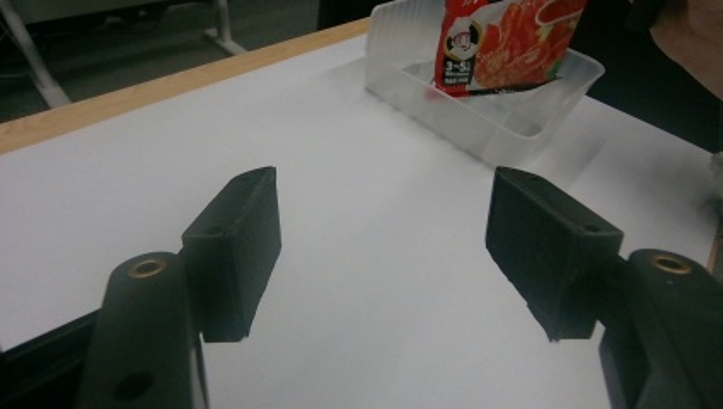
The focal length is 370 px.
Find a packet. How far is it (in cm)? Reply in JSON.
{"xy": [505, 38], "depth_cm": 36.4}
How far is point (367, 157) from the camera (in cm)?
38.1
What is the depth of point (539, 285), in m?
0.085
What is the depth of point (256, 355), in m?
0.233
